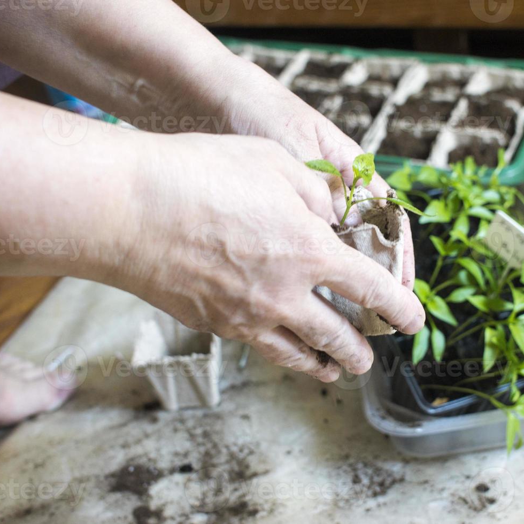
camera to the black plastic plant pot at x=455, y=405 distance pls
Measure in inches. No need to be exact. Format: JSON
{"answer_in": 19}

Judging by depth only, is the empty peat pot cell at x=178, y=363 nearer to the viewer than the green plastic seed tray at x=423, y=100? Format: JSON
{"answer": true}

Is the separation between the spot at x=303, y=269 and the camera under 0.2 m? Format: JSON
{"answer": false}

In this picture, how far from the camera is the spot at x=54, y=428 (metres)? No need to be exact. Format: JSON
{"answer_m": 0.55}

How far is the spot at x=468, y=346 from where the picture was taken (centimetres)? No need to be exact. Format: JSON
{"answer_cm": 50}

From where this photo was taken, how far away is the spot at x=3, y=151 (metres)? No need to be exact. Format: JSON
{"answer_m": 0.33}

